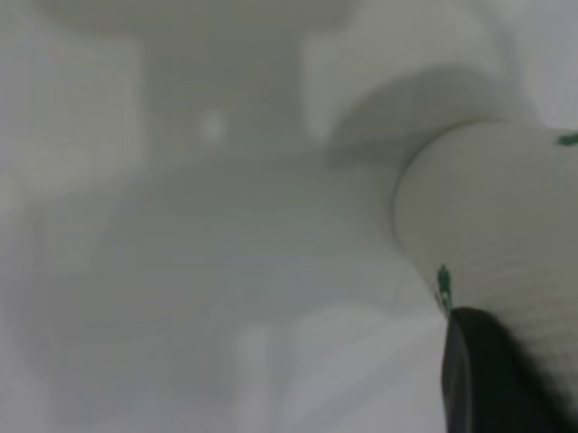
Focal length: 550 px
depth of the spot at pixel (296, 96)
Report lengths in meters. Roughly is fine. Number only.
0.20

camera to the spot at pixel (328, 148) distance pls
Report lengths in meters. Roughly is fine. Number only.
0.21

please estimate depth for the spot at pixel (278, 16)
Report lengths in meters. Roughly is fine. Number only.
0.19

From this vantage point, how far off is the spot at pixel (345, 67) in meters? Roughly is fine. Number only.
0.20

Estimate how far from the lens the spot at pixel (327, 202) is. Report lengths in meters. Roughly is fine. Number only.
0.22

Tell me if the spot at pixel (272, 145) is beyond 0.4 metres from the camera. Answer yes or no.
No.

If I'm looking through this camera, how far away is the spot at pixel (511, 36) in meters? Roughly is fine. Number only.
0.21

